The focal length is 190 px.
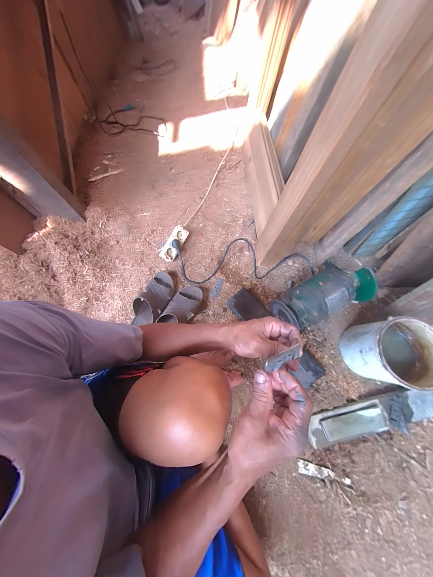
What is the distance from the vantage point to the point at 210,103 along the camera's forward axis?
3.757ft

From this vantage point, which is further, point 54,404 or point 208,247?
point 208,247

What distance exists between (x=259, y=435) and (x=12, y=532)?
0.223 metres

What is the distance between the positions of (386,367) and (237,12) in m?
2.044

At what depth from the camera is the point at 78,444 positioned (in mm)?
245

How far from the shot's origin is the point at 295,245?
79.7 centimetres

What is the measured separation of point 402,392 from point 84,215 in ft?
4.432

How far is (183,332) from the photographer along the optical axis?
0.397m

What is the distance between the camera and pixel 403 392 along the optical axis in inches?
22.73

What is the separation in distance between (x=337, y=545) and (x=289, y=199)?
0.920 meters

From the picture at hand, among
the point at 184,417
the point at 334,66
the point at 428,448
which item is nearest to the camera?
the point at 184,417

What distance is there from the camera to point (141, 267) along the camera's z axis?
0.832m

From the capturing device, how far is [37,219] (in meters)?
0.811

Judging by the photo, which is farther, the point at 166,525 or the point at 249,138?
the point at 249,138

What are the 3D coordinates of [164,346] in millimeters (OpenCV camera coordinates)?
(-111, 124, 404)

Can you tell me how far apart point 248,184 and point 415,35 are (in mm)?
694

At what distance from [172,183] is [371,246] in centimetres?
96.6

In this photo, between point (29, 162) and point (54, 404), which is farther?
point (29, 162)

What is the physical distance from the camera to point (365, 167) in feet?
1.574

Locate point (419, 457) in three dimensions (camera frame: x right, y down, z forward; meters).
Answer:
(0.597, 0.496, 0.553)

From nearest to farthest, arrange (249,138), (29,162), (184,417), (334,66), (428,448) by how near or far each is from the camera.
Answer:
(184,417), (334,66), (428,448), (29,162), (249,138)

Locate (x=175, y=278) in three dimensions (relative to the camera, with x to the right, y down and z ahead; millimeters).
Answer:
(-173, -41, 800)

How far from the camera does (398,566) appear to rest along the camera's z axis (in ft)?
1.559
